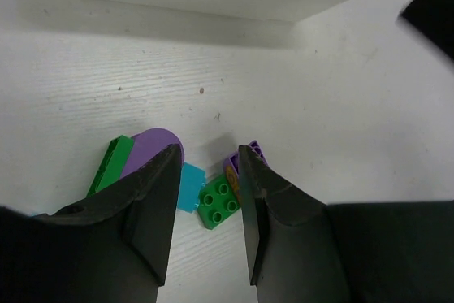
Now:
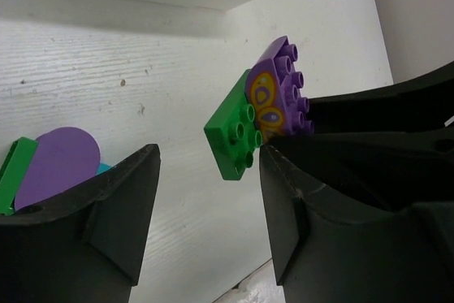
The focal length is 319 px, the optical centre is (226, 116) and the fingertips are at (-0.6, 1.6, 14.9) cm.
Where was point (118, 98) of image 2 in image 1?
[197, 105]
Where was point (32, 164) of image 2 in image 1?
[129, 159]
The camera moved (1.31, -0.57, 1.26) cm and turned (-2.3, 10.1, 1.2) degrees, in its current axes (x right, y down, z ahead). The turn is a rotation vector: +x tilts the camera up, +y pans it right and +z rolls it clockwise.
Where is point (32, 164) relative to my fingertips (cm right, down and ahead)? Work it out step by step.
In image 1: (129, 159)
Lens distortion: small
With the camera's turn undone = (129, 159) rotated by (2.3, -10.1, -1.2) degrees = (65, 151)
Disparity in x = 65 - 32 = 33 px
Pixels from centre = 65 - 226 = -161 px
Depth = (focal length · move right - pixels from centre · move ahead) / disparity = (319 · 1.31 - (-161) · 1.26) / 33 = (417.89 - (-202.86)) / 33 = 620.75 / 33 = 18.8 cm
Right of the camera ≈ -11.6 cm
Down from the camera ≈ 2.9 cm
From the fingertips = (right, down, depth) - fingertips = (-11.6, 2.9, 18.8) - (-0.6, 1.6, 14.9) = (-11.0, 1.3, 3.9) cm
Between the fingers? no
